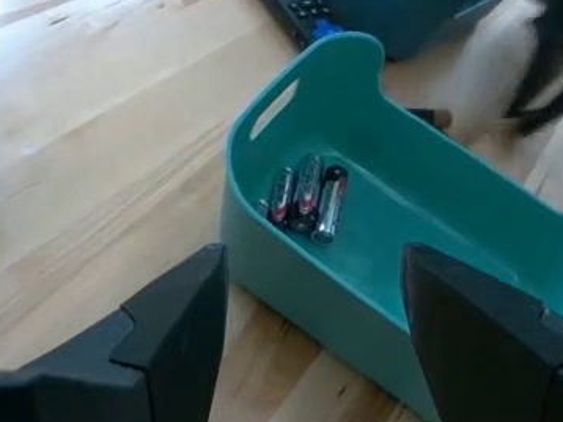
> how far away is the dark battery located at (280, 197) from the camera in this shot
0.289 m
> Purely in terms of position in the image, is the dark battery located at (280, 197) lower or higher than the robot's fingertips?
higher
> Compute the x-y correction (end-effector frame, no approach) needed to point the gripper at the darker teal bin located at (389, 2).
0.070 m to the right and 0.051 m up
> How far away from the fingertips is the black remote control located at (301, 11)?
0.304 m
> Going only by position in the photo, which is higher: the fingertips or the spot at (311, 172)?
the spot at (311, 172)
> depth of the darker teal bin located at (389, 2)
0.363 m
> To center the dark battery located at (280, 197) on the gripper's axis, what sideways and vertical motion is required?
0.008 m to the left and 0.053 m down
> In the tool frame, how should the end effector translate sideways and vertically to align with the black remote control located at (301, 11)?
0.008 m to the right and 0.044 m up
